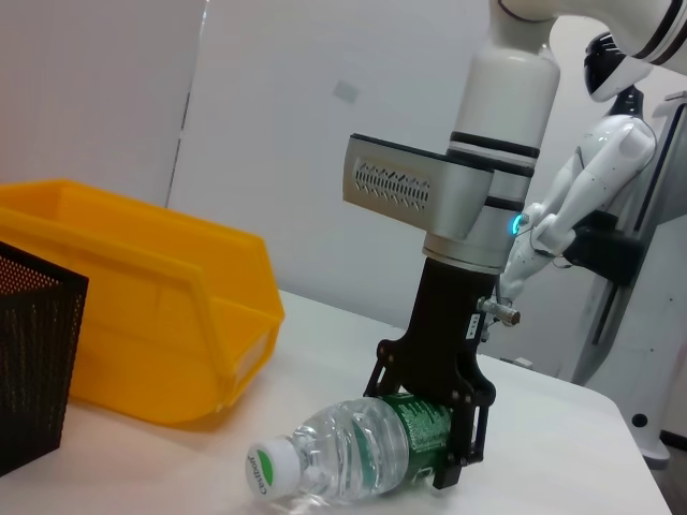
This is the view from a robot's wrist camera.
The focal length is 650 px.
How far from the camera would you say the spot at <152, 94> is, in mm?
about 757mm

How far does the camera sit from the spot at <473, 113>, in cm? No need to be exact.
about 42cm

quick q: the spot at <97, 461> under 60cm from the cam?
yes

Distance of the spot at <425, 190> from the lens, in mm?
about 400mm

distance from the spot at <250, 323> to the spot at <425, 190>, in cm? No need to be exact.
about 21cm

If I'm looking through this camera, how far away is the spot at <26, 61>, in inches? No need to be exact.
about 21in

